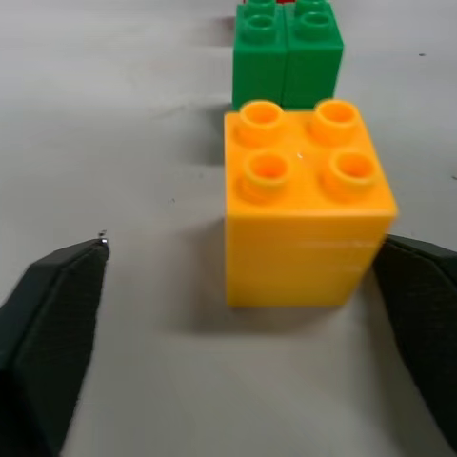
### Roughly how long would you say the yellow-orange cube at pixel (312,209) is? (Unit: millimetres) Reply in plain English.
It's 47 mm long.

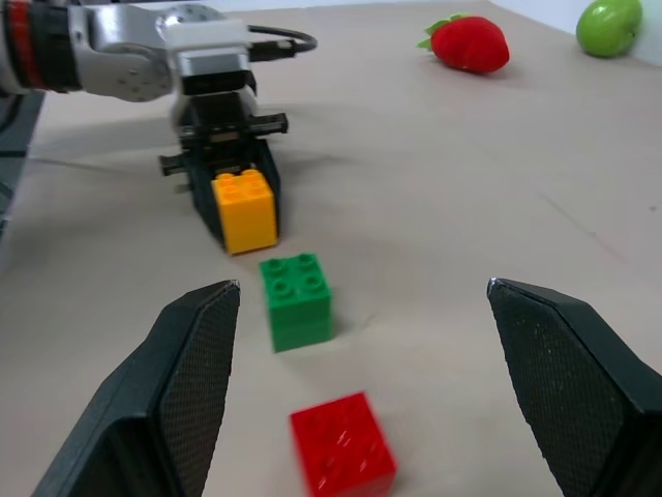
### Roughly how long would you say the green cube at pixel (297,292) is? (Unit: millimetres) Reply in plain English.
It's 46 mm long.

